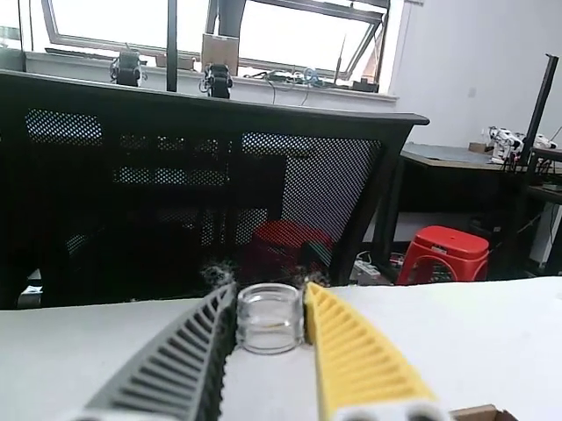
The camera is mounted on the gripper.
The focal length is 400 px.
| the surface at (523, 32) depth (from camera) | 2.45 m |
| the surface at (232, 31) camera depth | 2.11 m |
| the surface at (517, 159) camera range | 1.90 m |
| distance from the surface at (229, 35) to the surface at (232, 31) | 0.03 m |
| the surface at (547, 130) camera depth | 2.44 m |
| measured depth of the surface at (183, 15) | 2.11 m |
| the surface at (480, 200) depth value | 2.30 m |
